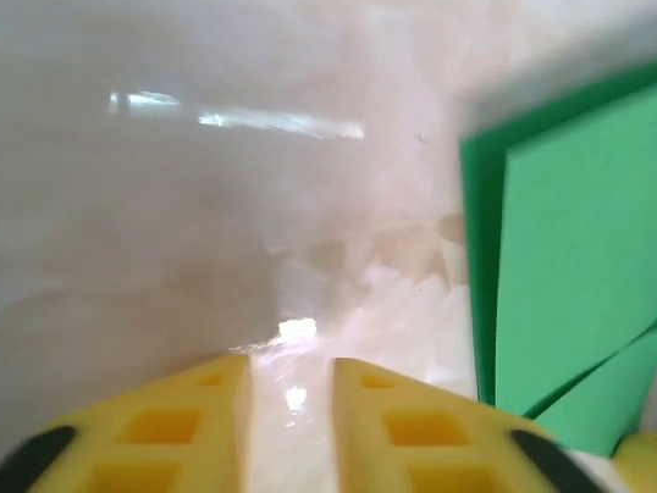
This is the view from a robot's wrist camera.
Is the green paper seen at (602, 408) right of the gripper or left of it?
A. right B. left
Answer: A. right
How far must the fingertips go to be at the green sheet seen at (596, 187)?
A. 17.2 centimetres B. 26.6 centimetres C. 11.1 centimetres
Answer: C. 11.1 centimetres
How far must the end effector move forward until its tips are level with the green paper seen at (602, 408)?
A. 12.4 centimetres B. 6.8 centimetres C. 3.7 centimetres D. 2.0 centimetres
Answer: B. 6.8 centimetres
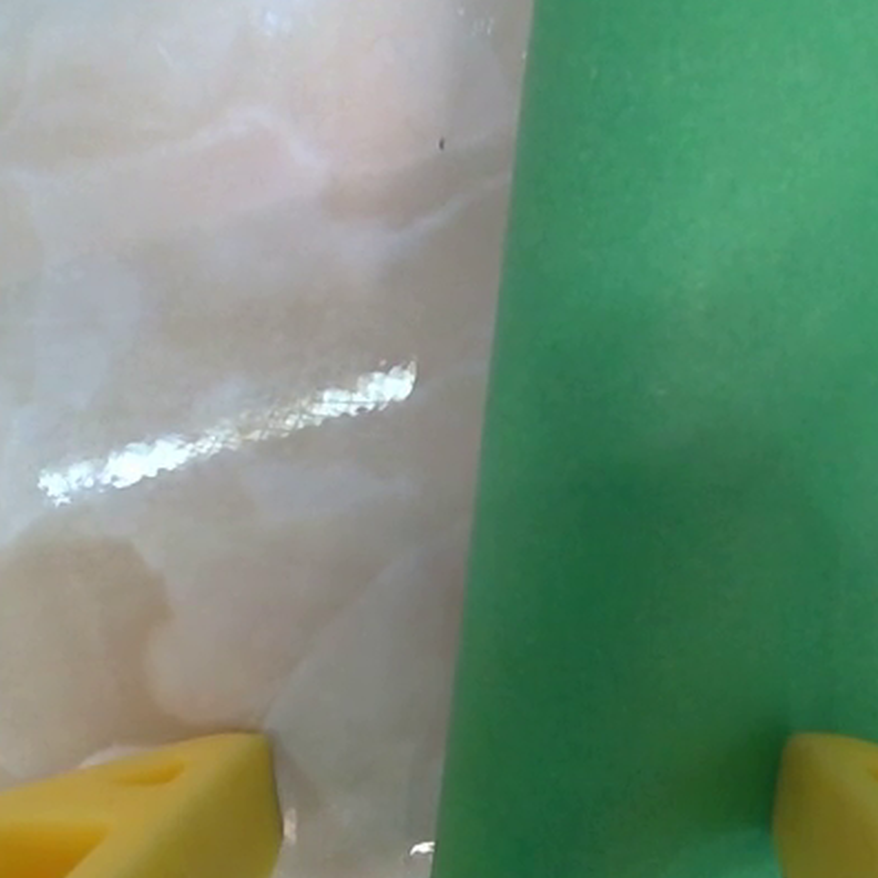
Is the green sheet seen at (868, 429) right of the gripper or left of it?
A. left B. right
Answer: B. right
